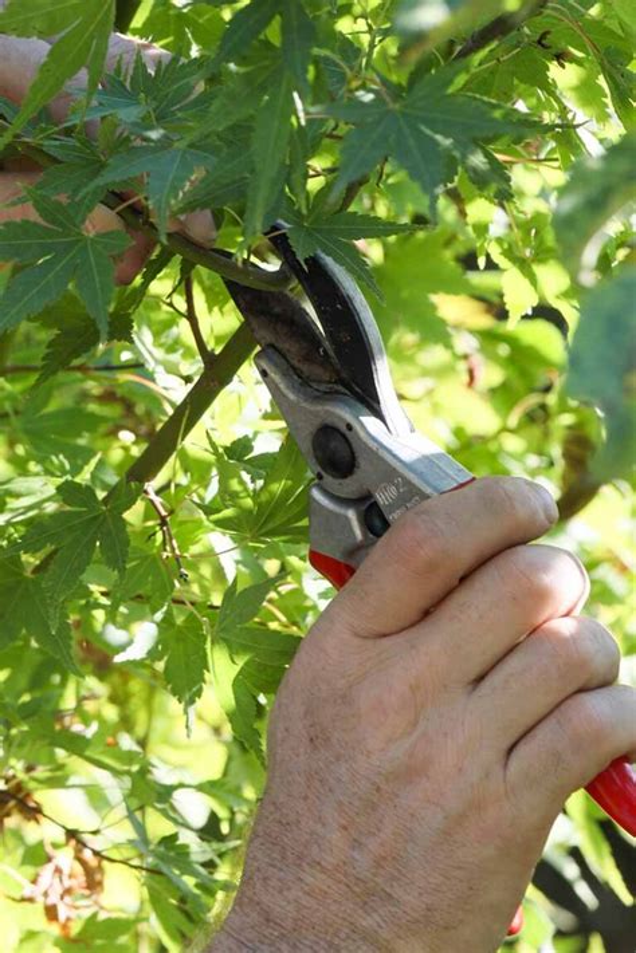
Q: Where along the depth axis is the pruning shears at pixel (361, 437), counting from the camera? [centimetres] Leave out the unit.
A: 69.6
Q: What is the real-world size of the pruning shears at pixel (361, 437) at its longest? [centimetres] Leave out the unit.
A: 21.1
